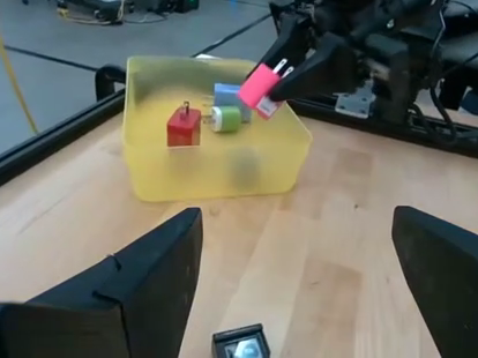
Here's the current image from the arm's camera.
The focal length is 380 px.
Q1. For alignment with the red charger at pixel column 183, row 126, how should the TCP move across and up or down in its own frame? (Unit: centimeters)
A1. 9.3 cm to the left, 5.1 cm down

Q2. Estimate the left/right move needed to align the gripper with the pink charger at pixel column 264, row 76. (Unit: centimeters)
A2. 0.8 cm to the left

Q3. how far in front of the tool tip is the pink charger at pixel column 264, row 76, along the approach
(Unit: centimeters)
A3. 24.8 cm

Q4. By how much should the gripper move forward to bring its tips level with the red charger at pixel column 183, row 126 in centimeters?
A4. 27.9 cm

